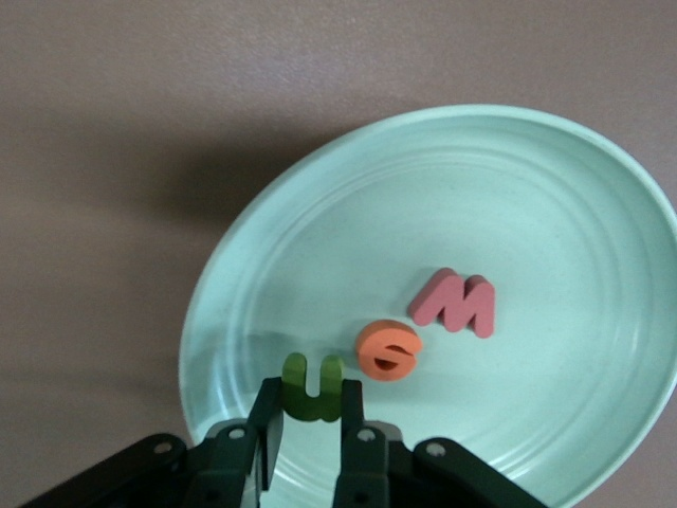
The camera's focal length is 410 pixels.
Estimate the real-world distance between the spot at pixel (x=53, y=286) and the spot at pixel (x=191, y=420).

2.9 inches.

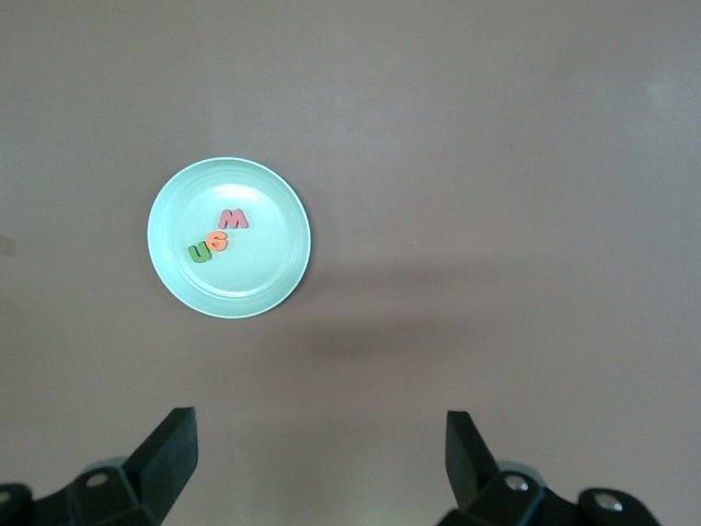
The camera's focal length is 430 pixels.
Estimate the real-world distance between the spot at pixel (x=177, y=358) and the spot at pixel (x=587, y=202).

22.7 inches.

